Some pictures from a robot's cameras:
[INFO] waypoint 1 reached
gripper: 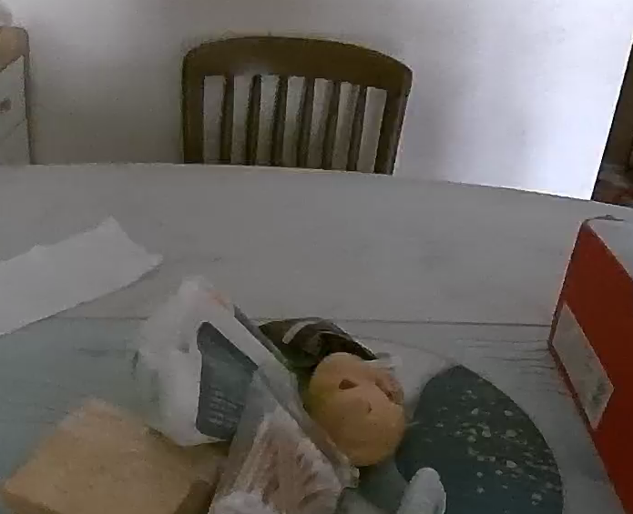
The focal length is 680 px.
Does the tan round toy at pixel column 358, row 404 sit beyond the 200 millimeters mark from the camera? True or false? true
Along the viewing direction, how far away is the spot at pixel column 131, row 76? From where the picture was taken, the spot at pixel column 131, row 76 is about 1360 millimeters away.
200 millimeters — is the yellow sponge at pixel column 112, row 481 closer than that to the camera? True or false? false
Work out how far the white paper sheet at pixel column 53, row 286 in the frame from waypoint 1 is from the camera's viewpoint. Looking through the camera, the white paper sheet at pixel column 53, row 286 in the frame from waypoint 1 is about 536 millimeters away.
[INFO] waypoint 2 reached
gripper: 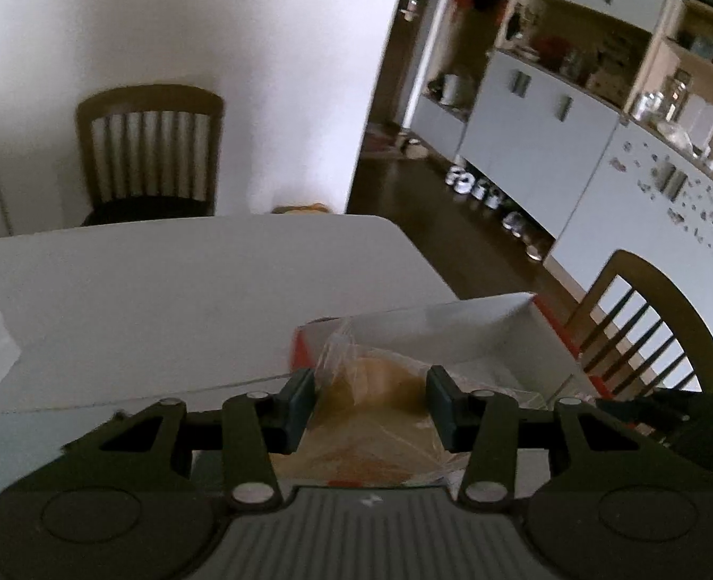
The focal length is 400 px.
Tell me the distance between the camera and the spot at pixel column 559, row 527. In this image, the depth of the spot at pixel column 559, row 527 is roughly 46 millimeters.
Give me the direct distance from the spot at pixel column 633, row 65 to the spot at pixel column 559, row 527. The estimated distance from the spot at pixel column 559, row 527 to the spot at pixel column 633, row 65 is 2404 millimeters.
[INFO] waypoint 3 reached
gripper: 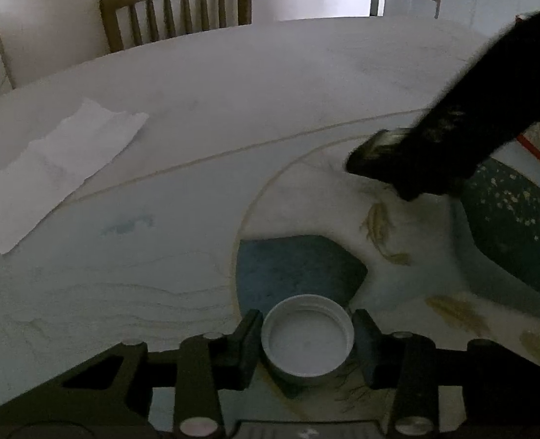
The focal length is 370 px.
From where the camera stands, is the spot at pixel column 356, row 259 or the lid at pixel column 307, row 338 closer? Looking at the spot at pixel column 356, row 259 and the lid at pixel column 307, row 338, what sits nearer the lens is the lid at pixel column 307, row 338.
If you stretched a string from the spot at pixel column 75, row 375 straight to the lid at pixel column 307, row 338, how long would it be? Going straight from the spot at pixel column 75, row 375 to the lid at pixel column 307, row 338 covers 95 millimeters.
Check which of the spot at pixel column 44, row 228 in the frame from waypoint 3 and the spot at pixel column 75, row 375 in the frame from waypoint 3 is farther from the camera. Between the spot at pixel column 44, row 228 in the frame from waypoint 3 and the spot at pixel column 75, row 375 in the frame from waypoint 3, the more distant from the lens is the spot at pixel column 44, row 228 in the frame from waypoint 3.
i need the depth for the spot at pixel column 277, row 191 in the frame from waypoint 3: The distance between the camera and the spot at pixel column 277, row 191 in the frame from waypoint 3 comes out to 235 millimeters.
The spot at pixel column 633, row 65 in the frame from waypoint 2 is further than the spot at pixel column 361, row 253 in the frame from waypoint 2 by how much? Relative to the camera, the spot at pixel column 633, row 65 in the frame from waypoint 2 is deeper than the spot at pixel column 361, row 253 in the frame from waypoint 2 by 903 millimeters.
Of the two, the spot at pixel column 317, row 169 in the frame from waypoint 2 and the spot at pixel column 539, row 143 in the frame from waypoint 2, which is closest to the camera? Out of the spot at pixel column 317, row 169 in the frame from waypoint 2 and the spot at pixel column 539, row 143 in the frame from waypoint 2, closest to the camera is the spot at pixel column 317, row 169 in the frame from waypoint 2.
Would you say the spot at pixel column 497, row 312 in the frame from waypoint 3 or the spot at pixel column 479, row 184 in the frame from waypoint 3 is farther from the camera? As for the spot at pixel column 497, row 312 in the frame from waypoint 3 and the spot at pixel column 479, row 184 in the frame from waypoint 3, the farther away is the spot at pixel column 479, row 184 in the frame from waypoint 3.
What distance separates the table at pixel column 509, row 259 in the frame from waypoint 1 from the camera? Seen from the camera, the table at pixel column 509, row 259 in the frame from waypoint 1 lies at a depth of 625 millimeters.
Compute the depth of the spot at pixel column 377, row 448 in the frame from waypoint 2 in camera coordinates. Measured from the camera, the spot at pixel column 377, row 448 in the frame from waypoint 2 is 138 millimeters away.
